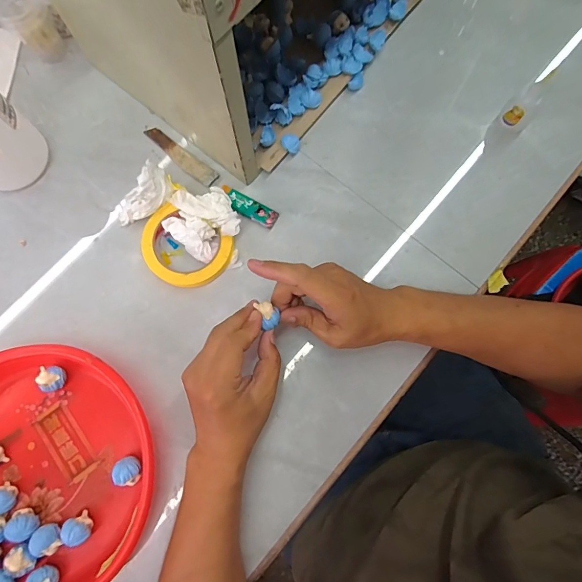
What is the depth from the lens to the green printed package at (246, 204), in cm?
48.1
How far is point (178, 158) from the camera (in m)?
0.498
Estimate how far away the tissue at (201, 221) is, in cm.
46.4
